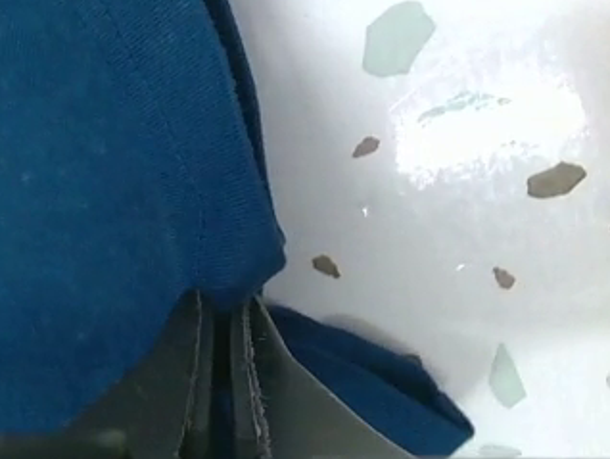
Q: Tell me the distance between the camera and the spot at pixel x=50, y=264. [mm] Return JSON.
A: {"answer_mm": 149}
Q: Give me the range from the camera to the spot at pixel x=480, y=335. [mm] Return JSON.
A: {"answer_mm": 157}
Q: How far is the spot at pixel x=528, y=16 from the spot at pixel x=398, y=68 in mm? Return JSON.
A: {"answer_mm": 23}
Q: Looking at this photo, what's the depth of the spot at pixel x=518, y=93 in mm? Return JSON.
A: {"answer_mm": 138}
Q: Find the distance between the spot at pixel x=148, y=225 and the camera. [mm] Return JSON.
A: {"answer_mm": 145}
Q: What depth would a depth sensor at the camera report for the spot at pixel x=528, y=16 in mm? Return JSON.
A: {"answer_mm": 133}
Q: Judging from the image, how far is the spot at pixel x=50, y=264 from the spot at pixel x=518, y=93 in mm? Return JSON.
A: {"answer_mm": 95}
Q: Checking: how far is the spot at pixel x=121, y=233 from my camera right now in mm? Return JSON.
A: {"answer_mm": 146}
